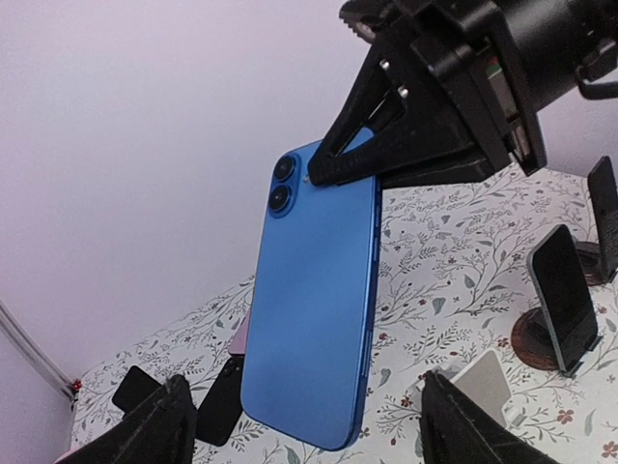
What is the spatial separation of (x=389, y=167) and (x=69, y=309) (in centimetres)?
69.5

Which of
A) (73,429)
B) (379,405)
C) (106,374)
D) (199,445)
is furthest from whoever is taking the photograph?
(106,374)

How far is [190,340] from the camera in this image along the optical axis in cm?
56.9

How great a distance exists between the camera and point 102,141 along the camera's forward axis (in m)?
0.51

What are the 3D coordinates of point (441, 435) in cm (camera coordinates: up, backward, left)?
(-6.0, -7.7, -3.9)

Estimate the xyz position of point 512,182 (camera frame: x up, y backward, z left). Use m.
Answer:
(0.096, -0.607, -0.441)

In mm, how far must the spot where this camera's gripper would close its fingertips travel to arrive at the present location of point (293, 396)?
44

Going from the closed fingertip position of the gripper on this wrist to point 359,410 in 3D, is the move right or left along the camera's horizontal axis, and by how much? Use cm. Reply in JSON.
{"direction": "right", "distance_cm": 2.0}

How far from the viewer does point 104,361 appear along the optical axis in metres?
0.60

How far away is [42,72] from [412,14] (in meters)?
0.65

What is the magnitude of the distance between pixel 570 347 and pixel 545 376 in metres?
0.04

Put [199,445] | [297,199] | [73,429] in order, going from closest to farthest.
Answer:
[297,199] → [199,445] → [73,429]

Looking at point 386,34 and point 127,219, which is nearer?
point 386,34

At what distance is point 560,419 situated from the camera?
0.22 metres

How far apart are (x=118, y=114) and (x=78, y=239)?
24.6cm

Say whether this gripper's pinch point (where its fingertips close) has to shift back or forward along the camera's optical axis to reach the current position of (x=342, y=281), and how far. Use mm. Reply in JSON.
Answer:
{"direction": "forward", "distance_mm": 40}

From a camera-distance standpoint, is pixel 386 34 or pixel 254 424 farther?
pixel 254 424

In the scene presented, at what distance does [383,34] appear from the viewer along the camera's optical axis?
129mm

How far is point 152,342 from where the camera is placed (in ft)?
1.98

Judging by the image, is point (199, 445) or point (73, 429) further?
point (73, 429)

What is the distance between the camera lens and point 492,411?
9.02 inches

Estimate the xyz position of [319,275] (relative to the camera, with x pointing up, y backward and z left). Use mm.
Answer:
(-21, -143, -6)

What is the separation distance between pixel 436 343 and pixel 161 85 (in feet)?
1.98

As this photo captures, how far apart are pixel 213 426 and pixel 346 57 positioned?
0.72 metres

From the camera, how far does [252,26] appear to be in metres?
0.56

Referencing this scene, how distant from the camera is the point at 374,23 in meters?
0.16

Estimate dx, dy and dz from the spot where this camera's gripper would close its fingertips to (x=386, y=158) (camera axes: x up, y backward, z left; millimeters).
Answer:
(79, -32, -32)
